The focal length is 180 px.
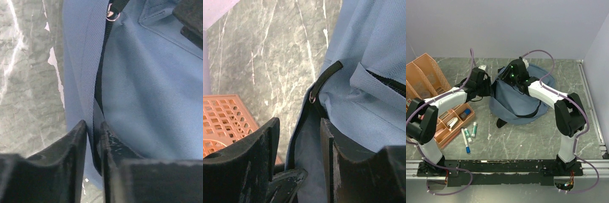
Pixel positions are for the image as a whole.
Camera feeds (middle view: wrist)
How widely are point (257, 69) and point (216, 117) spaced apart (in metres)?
0.142

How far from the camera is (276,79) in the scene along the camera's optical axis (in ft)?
1.274

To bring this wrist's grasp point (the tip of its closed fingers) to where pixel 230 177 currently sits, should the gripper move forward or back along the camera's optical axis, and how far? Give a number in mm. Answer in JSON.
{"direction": "back", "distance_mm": 93}

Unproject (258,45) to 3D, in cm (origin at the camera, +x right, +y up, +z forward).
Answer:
(-10.7, 13.0, 42.7)

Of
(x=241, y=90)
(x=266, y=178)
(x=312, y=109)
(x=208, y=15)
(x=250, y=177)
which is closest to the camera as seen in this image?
(x=250, y=177)

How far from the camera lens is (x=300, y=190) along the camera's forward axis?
0.715 ft

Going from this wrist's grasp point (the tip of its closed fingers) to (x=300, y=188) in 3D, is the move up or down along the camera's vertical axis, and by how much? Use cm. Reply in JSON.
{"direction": "down", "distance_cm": 8.5}

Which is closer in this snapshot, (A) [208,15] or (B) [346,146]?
(B) [346,146]

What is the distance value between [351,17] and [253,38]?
0.317m

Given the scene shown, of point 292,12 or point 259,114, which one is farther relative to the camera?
point 259,114

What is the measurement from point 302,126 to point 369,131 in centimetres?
7.5

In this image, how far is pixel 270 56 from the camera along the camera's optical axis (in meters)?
0.397

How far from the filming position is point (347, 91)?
18.9cm

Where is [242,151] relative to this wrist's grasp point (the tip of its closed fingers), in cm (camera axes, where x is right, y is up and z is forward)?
(-2.4, -0.4, -6.8)

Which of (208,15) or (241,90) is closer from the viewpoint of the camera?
(241,90)

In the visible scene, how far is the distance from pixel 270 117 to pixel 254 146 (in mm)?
326

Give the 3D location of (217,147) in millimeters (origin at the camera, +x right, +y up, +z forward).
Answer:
(-210, -111, 443)

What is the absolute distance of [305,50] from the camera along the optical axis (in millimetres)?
328

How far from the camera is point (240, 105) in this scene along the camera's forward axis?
48.2 cm

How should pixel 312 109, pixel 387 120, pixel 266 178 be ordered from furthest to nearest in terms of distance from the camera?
pixel 312 109 → pixel 387 120 → pixel 266 178

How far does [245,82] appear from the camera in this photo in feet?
1.558

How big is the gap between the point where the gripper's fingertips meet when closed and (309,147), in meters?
0.080

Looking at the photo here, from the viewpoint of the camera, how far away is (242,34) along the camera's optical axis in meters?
0.476

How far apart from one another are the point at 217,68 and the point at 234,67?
10.8 cm

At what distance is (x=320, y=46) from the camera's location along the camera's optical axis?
12.05 inches

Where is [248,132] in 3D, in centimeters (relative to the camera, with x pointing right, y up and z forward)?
(-12.9, -7.1, 42.5)

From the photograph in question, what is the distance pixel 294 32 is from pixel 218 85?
0.368 meters
